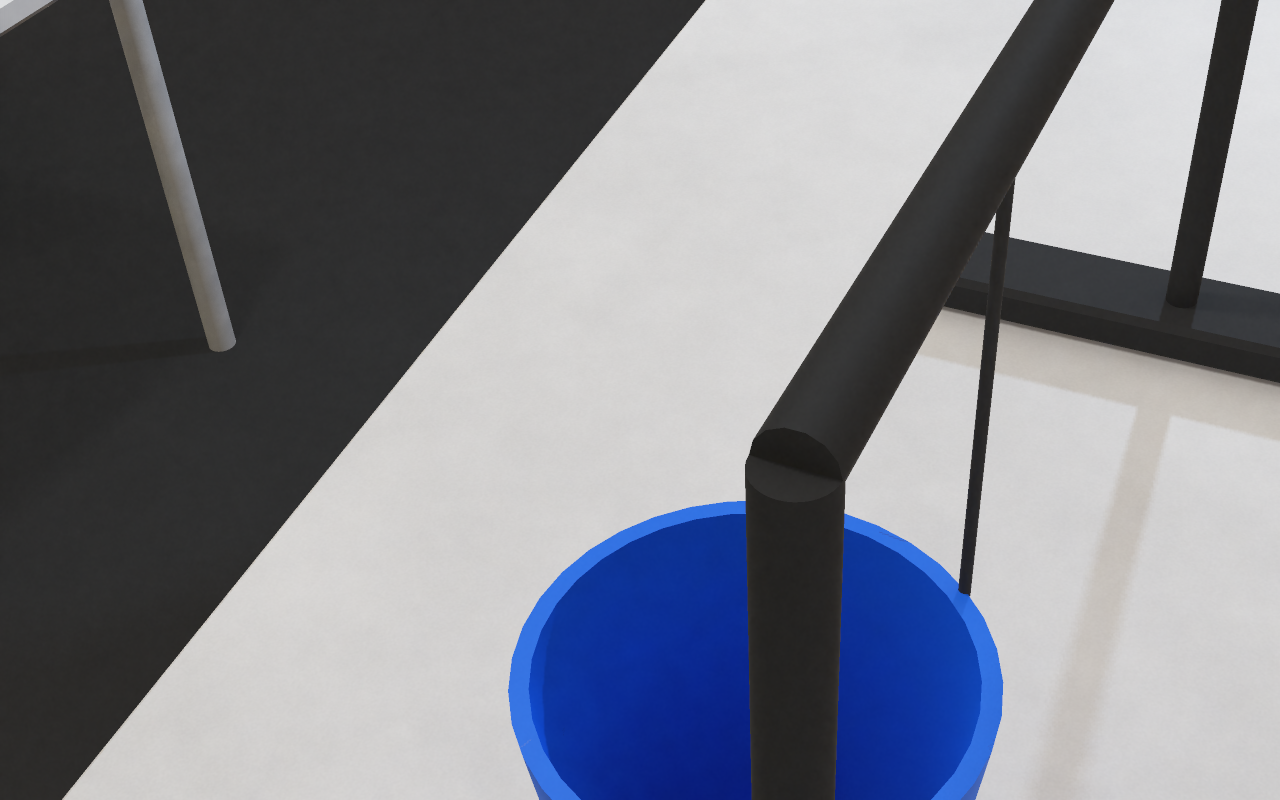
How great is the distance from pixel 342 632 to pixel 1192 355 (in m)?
0.251

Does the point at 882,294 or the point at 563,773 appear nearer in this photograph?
the point at 882,294

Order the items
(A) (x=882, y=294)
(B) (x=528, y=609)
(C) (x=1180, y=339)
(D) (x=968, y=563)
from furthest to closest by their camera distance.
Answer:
1. (C) (x=1180, y=339)
2. (B) (x=528, y=609)
3. (D) (x=968, y=563)
4. (A) (x=882, y=294)

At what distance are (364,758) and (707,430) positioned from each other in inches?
5.46

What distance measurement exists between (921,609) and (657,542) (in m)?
0.043

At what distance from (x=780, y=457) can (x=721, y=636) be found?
135 millimetres

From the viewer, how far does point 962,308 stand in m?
0.490

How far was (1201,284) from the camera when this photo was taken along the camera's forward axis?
0.476 meters

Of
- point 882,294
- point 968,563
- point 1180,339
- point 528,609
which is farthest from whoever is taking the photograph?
point 1180,339

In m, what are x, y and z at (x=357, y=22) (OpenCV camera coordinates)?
(-0.391, -0.523, 2.237)

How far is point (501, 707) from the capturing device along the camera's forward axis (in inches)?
15.13

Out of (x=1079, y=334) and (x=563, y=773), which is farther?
(x=1079, y=334)

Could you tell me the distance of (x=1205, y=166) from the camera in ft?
1.437

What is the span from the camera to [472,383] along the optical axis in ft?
1.572

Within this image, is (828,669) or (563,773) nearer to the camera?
(828,669)

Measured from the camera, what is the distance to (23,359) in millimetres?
1684

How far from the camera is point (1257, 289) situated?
18.62 inches

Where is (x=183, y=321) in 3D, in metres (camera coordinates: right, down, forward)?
(-0.486, -0.084, 1.719)

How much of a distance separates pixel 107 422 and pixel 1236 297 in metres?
1.326

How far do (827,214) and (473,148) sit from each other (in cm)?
146.7

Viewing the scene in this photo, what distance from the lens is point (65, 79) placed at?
84.92 inches

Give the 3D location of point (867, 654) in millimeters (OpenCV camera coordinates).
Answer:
(38, 42, 266)

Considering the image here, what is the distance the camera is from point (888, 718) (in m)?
0.269
